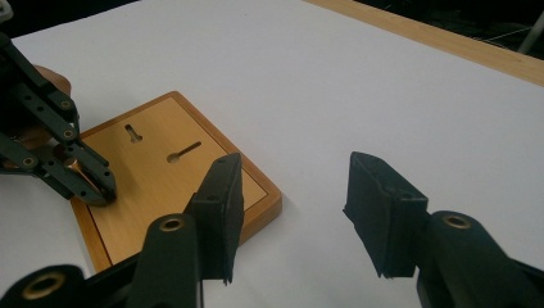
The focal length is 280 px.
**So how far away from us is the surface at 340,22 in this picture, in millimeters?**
403 millimeters

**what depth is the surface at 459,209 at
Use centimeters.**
20.0 centimeters

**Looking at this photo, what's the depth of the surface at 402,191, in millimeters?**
73 millimeters

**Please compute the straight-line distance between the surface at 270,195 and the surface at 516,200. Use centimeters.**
17.9 centimeters

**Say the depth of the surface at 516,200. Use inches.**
7.9 inches

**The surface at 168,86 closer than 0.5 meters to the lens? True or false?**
true

